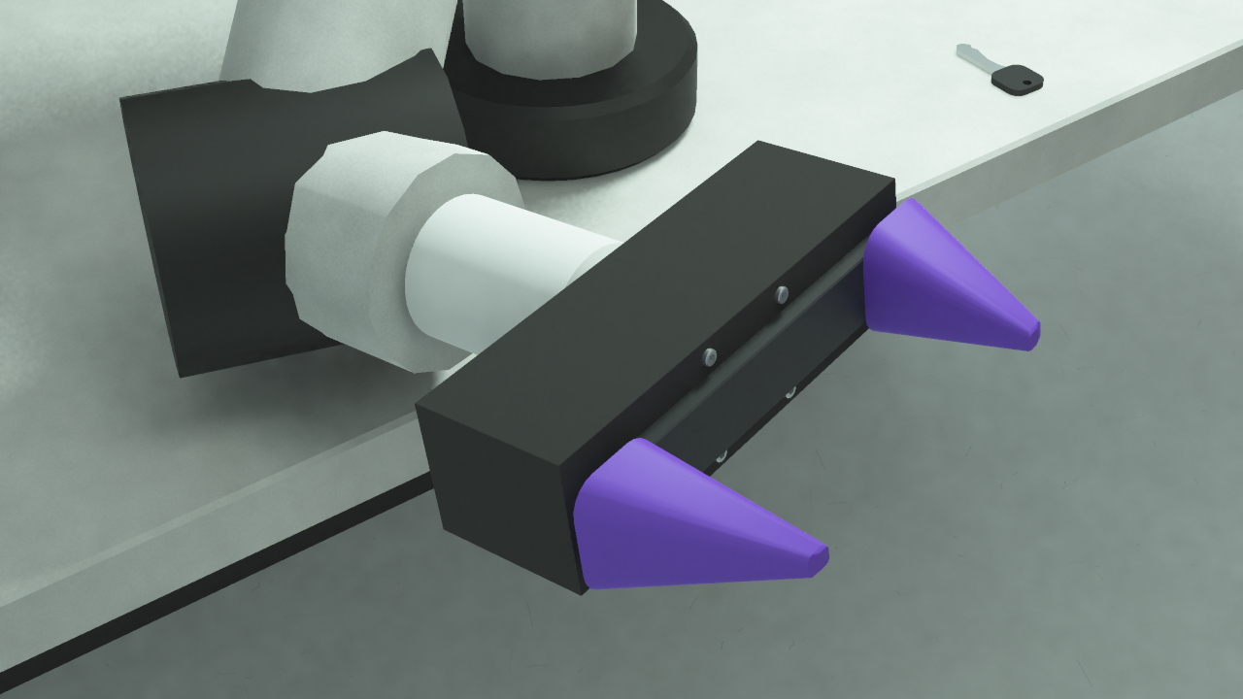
Which sits further from the lens, the key @ (1003, 75) or the spot at (609, 494)?
Answer: the key @ (1003, 75)
Measure how far the key @ (1003, 75) and the spot at (932, 671) are from each other.
Answer: 33.9 inches
In three-dimensional space, how far apart are the spot at (294, 549) and the spot at (609, 494)?
Answer: 50.2 inches
Need depth of the spot at (554, 466) from the camera.
Answer: 17.8 inches
